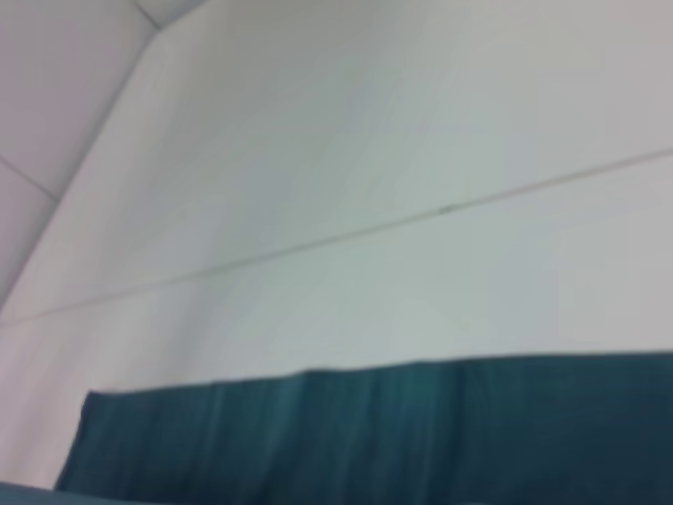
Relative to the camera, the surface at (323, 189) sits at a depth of 54 cm.
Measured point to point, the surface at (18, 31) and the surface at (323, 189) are 71 cm apart.
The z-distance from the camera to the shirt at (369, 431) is 36 cm.
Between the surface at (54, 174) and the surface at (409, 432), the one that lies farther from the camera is the surface at (54, 174).
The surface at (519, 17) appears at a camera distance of 50 cm.
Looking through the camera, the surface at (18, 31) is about 98 cm away.
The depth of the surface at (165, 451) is 47 cm.
